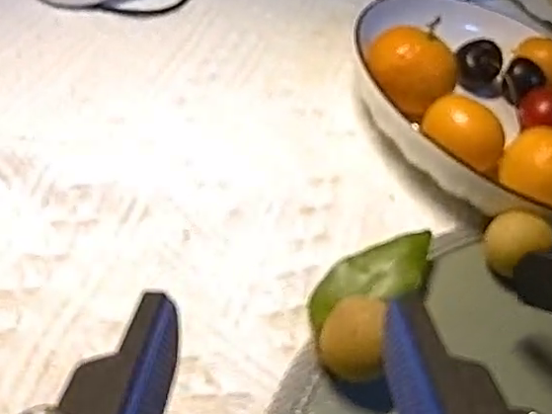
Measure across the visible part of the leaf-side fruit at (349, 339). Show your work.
True size ≈ 2.4 cm
Edges: (346, 380), (353, 296)
Apparent size = √((353 − 346)² + (380 − 296)²) = 84 px
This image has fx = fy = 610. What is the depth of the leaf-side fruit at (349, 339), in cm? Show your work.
Distance from the camera = focal length × true size / apparent size = 610 × 2.4 / 84 = 17.4 cm
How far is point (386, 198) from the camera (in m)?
0.242
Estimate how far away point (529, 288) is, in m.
0.181
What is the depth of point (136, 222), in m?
0.198
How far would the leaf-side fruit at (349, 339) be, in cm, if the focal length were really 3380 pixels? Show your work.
Distance from the camera = focal length × true size / apparent size = 3380 × 2.4 / 84 = 96.6 cm
